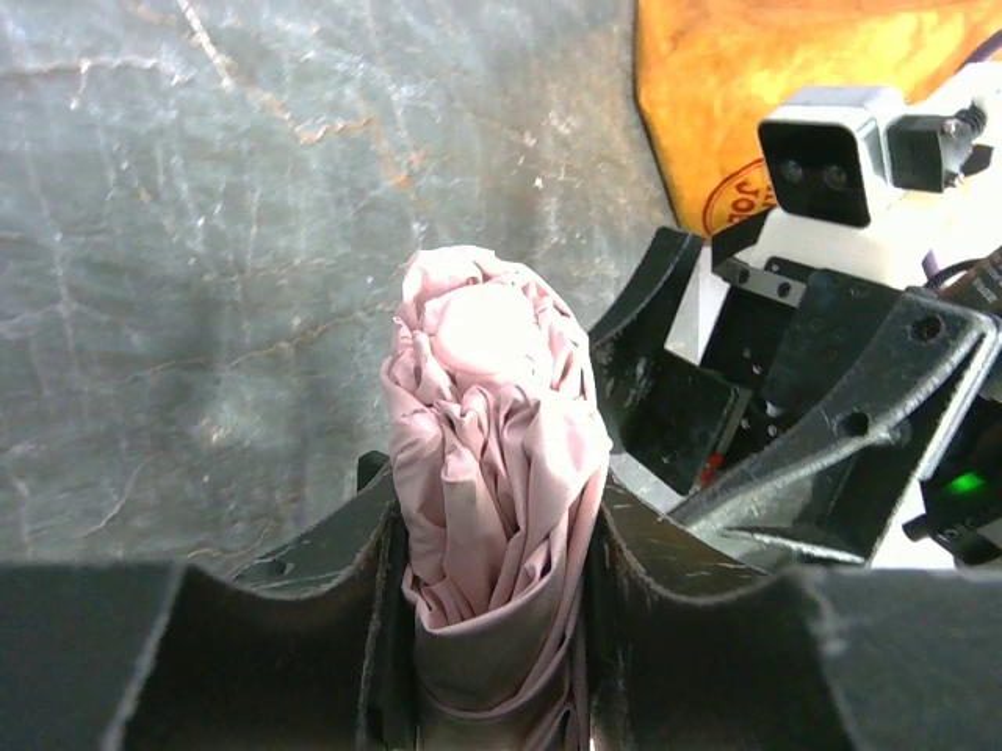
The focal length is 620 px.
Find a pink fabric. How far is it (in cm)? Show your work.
Location: (498, 441)
Opposite edges: (403, 511), (601, 489)
Span in pixels = √((601 − 403)² + (511 − 489)²) = 199 px
True span ≈ 3.3 cm
Distance = focal length × true span ÷ span in pixels = 620 × 3.3 ÷ 199 = 10.3 cm
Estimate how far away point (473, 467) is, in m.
0.091
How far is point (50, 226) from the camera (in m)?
0.131
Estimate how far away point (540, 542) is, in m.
0.092
